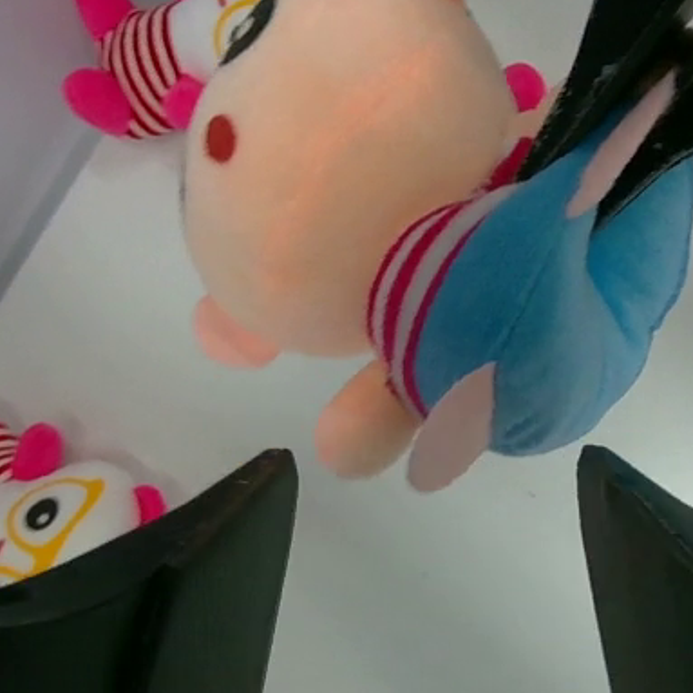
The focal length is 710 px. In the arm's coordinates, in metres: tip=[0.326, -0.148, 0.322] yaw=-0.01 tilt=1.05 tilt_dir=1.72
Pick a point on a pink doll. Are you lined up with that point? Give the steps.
Pink doll: pixel (357, 111)
Spot straight below the gripper: (433, 466)
Offset right in the image ≈ -0.017 m
Offset up in the image ≈ 0.082 m
Image right, in the arm's axes = (cos(yaw), sin(yaw)) = (cos(-0.01), sin(-0.01)) = (1.000, -0.010)
Image up, in the arm's axes = (-sin(yaw), cos(yaw)) = (0.010, 1.000)
Move = offset right · image right + offset up · image up = -0.017 · (1.000, -0.010) + 0.082 · (0.010, 1.000) = (-0.016, 0.082) m
Goal = tip + move = (0.326, -0.148) + (-0.016, 0.082) = (0.310, -0.066) m
Length of the move = √((-0.016)² + 0.082²) = 0.084 m
Lined up (within 0.02 m)? 0.084 ≥ 0.02, so no
